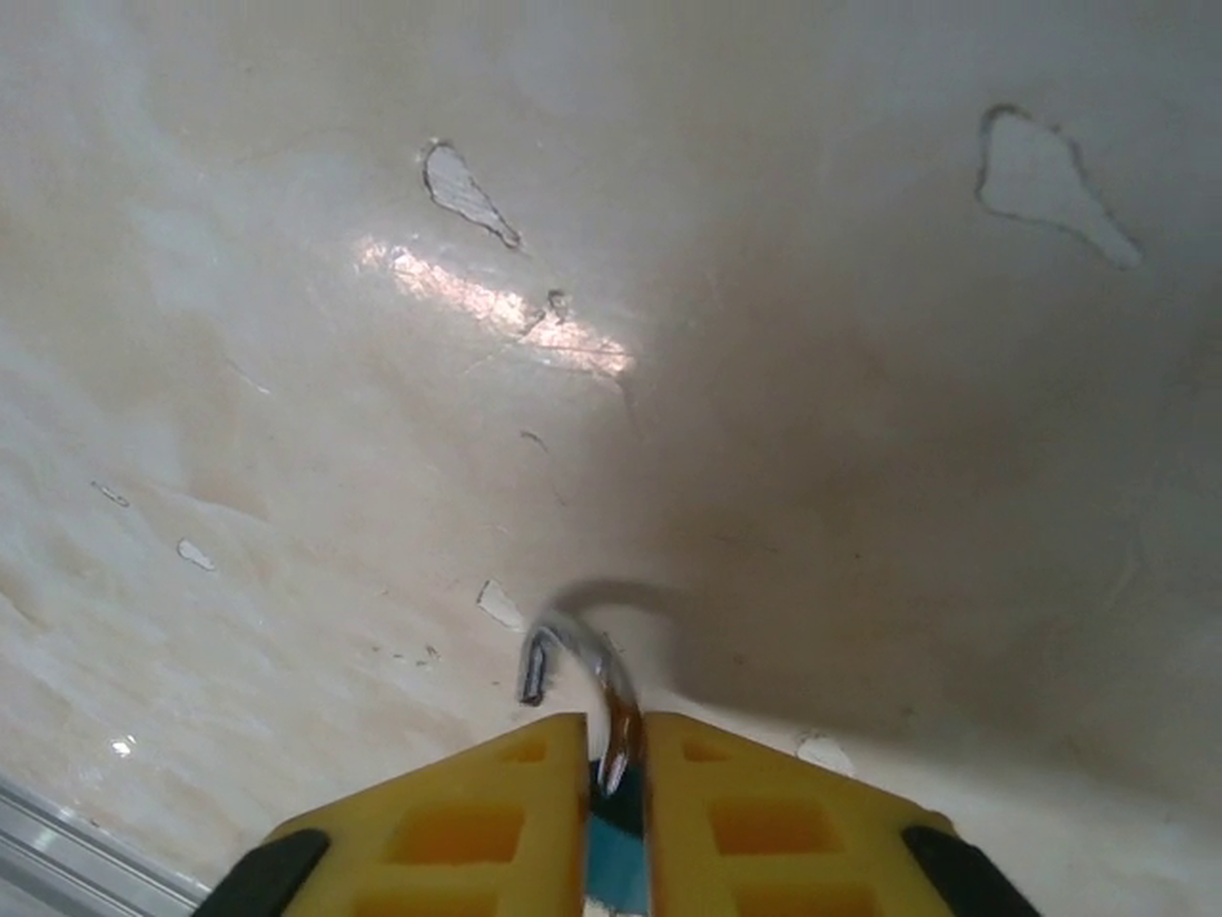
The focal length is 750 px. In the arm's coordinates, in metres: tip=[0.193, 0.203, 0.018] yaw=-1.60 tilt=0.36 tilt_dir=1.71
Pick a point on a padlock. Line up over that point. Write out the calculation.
Padlock: at (617, 862)
Spot straight below the gripper: (627, 725)
Error right in the image ≈ 0.002 m
Error up in the image ≈ -0.013 m
Image right, in the arm's axes = (cos(yaw), sin(yaw)) = (cos(-1.60), sin(-1.60)) = (-0.029, -1.000)
Image up, in the arm's axes = (-sin(yaw), cos(yaw)) = (1.000, -0.029)
Move = error right × image right + error up × image up = 0.002 × (-0.029, -1.000) + (-0.013) × (1.000, -0.029) = (-0.013, -0.002) m
New position = tip + move = (0.193, 0.203) + (-0.013, -0.002) = (0.180, 0.201) m
Distance to move = √((-0.013)² + (-0.002)²) = 0.013 m
Lined up before the move (within 0.02 m)? 0.013 < 0.02, so yes
